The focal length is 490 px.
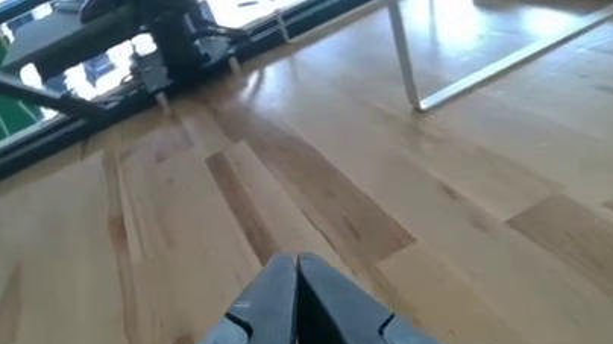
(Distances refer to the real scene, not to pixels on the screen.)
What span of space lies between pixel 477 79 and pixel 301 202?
191mm

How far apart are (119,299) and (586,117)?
0.343 m

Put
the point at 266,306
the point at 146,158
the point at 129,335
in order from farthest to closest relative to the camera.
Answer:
1. the point at 146,158
2. the point at 129,335
3. the point at 266,306

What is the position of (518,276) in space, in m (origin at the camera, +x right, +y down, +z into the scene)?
(0.106, 0.053, 0.259)

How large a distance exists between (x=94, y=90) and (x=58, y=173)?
18.4 centimetres

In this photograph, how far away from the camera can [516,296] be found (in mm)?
249

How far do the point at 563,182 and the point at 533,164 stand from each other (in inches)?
0.98

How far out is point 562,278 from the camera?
251 millimetres

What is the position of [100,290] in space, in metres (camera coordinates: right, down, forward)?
(-0.154, 0.089, 0.351)

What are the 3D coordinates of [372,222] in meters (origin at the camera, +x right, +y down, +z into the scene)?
(0.042, 0.033, 0.326)

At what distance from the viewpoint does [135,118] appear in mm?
639

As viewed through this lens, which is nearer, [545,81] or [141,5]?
[545,81]

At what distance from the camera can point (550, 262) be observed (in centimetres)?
26.0

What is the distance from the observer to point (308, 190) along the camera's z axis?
0.378 meters

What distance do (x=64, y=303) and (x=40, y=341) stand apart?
0.035 m

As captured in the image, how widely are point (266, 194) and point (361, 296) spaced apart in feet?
1.020

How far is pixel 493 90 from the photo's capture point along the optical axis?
418 millimetres

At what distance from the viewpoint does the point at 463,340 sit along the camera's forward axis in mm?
237

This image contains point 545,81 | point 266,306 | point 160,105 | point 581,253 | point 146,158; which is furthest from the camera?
point 160,105

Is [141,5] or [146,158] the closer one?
[146,158]

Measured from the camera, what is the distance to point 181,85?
2.157 feet

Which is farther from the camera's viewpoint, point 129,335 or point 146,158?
point 146,158

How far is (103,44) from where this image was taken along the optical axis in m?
1.021
